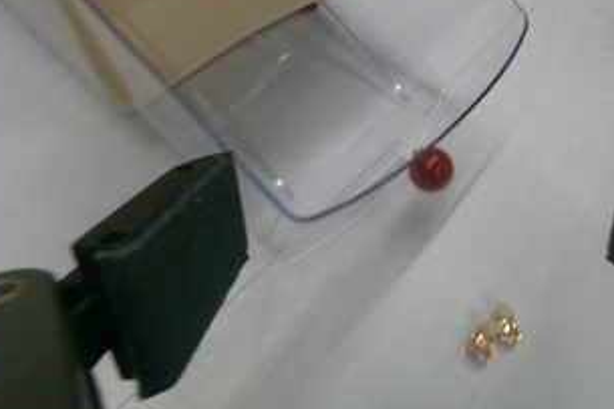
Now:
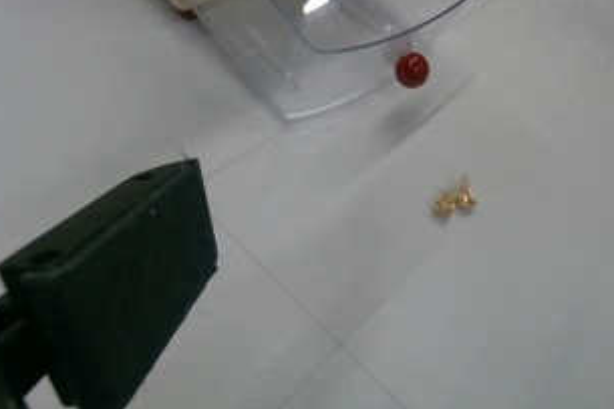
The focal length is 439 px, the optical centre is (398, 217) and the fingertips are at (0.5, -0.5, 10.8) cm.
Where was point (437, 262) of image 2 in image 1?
out of view
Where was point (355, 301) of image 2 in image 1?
out of view
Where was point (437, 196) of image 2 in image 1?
[472, 329]
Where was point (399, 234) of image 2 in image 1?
[428, 392]
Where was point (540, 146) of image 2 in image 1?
[593, 230]
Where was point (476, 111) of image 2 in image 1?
[511, 190]
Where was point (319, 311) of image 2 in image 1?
out of view
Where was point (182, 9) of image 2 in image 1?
[128, 105]
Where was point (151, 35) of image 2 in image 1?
[103, 138]
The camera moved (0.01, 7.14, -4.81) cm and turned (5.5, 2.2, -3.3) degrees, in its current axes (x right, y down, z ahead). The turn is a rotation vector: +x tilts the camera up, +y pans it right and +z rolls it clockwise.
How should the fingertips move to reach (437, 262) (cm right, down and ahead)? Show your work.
Match in image 1: out of view, so can't triangulate
Depth by eye ~ 19.9 cm
Right of the camera = (x - centre x) * depth / focal length = (437 - 398) * 19.9 / 439 = 1.8 cm
Down from the camera = (y - centre y) * depth / focal length = (262 - 217) * 19.9 / 439 = 2.0 cm
Offset = (right, down, depth) - fingertips = (1.8, 2.0, 19.9) - (0.5, -0.5, 10.8) = (1.3, 2.5, 9.1) cm
Between the fingers? no
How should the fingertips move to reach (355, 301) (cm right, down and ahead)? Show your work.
Match in image 1: out of view, so can't triangulate
Depth by eye ~ 18.0 cm
Right of the camera = (x - centre x) * depth / focal length = (355 - 398) * 18.0 / 439 = -1.8 cm
Down from the camera = (y - centre y) * depth / focal length = (301 - 217) * 18.0 / 439 = 3.4 cm
Offset = (right, down, depth) - fingertips = (-1.8, 3.4, 18.0) - (0.5, -0.5, 10.8) = (-2.3, 3.9, 7.2) cm
Between the fingers? no
